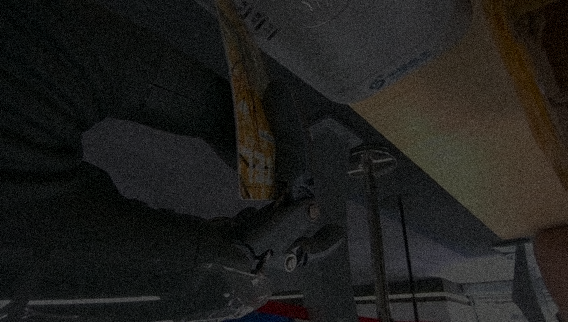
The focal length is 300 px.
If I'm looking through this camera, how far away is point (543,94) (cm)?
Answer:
11.7 centimeters
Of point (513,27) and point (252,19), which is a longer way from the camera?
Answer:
point (252,19)
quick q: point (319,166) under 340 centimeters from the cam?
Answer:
yes
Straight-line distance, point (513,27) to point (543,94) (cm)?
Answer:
3.0 centimeters
